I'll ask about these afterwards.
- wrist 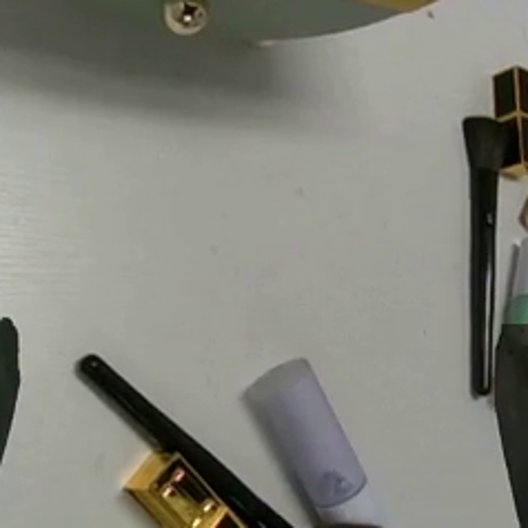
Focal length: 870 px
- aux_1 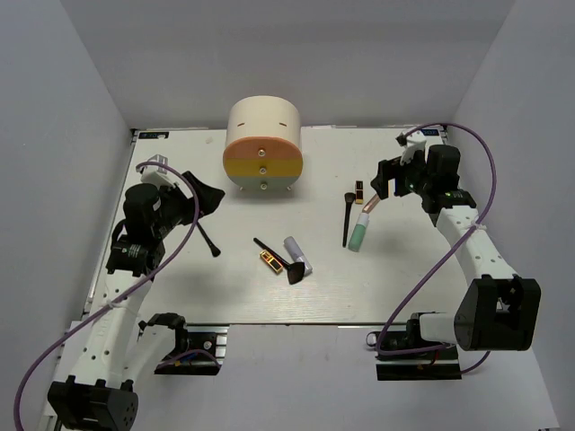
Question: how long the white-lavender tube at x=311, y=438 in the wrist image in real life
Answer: About 85 millimeters

